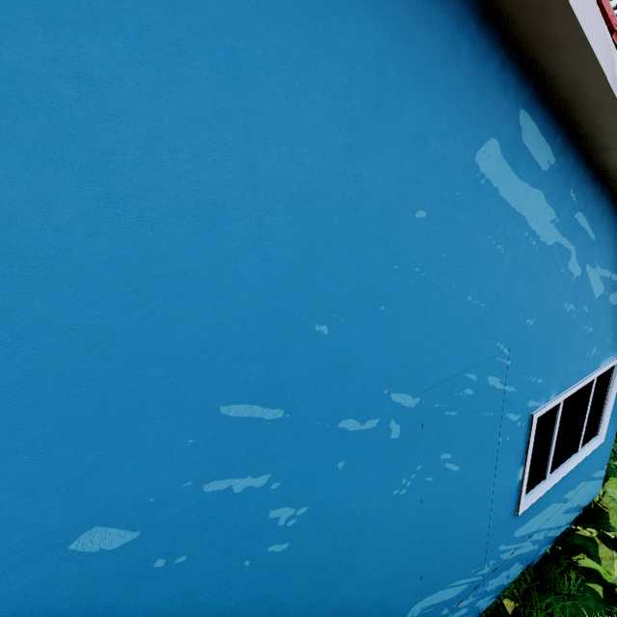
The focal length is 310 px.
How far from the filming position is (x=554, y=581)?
4164mm

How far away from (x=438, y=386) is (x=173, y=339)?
183cm

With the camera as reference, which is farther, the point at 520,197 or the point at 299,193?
the point at 520,197

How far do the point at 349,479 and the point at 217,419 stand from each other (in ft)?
3.53

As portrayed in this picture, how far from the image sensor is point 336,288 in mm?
1610

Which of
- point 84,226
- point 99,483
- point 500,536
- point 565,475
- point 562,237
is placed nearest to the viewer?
point 84,226

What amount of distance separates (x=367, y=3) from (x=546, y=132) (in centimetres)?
158

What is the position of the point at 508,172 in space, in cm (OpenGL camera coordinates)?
(131, 89, -202)

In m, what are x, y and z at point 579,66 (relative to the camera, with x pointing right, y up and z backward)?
(1.54, 1.38, -1.76)

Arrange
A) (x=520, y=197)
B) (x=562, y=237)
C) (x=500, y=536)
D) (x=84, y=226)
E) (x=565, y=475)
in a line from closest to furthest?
(x=84, y=226) → (x=520, y=197) → (x=562, y=237) → (x=500, y=536) → (x=565, y=475)

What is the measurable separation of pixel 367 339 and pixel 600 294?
2.97 meters

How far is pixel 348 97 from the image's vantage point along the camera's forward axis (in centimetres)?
139

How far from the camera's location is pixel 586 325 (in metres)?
3.18

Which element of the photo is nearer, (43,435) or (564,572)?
(43,435)

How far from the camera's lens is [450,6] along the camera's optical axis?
59.7 inches

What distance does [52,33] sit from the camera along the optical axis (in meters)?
0.91

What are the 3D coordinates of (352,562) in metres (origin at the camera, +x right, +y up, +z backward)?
(0.32, -1.87, -2.27)

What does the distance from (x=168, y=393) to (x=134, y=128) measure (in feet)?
3.35

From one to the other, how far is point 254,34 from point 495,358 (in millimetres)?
2610

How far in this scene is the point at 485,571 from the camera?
11.6ft

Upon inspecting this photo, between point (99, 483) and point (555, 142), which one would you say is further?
point (555, 142)

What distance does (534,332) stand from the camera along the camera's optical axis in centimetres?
270

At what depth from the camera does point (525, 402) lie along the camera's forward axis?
2.96m
